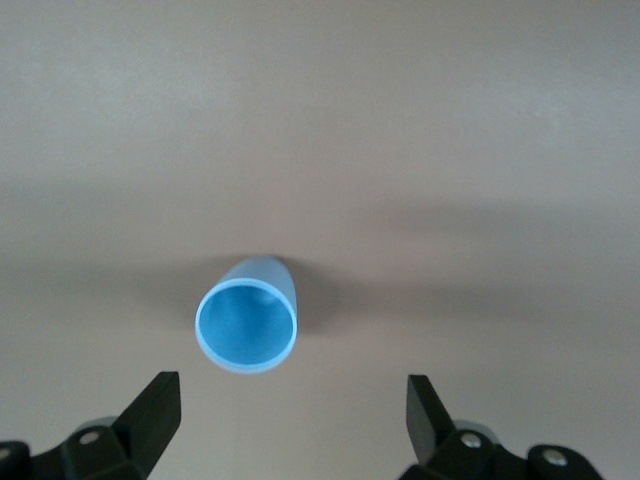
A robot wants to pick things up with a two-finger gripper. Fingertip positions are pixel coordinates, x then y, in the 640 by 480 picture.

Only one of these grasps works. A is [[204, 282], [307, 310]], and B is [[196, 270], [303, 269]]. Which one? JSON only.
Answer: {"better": "A", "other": "slips"}

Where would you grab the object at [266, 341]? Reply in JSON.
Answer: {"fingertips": [[200, 295], [300, 334]]}

